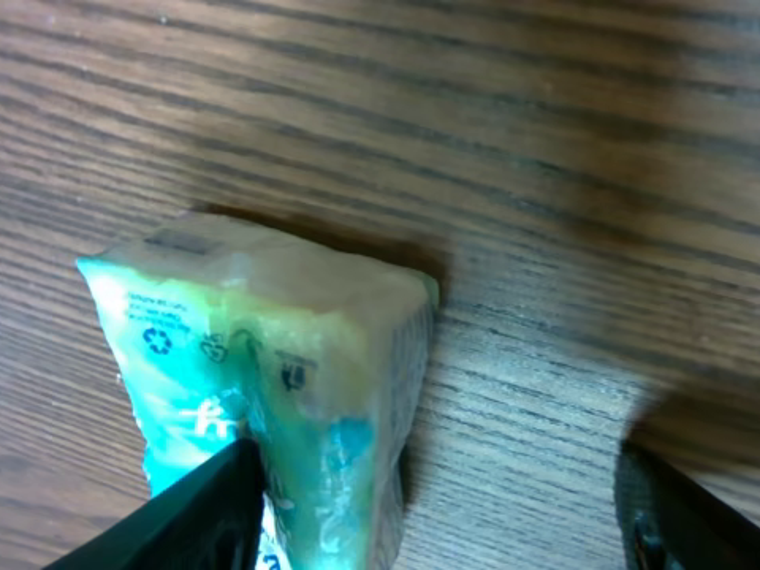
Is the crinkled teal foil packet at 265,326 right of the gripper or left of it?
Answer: Left.
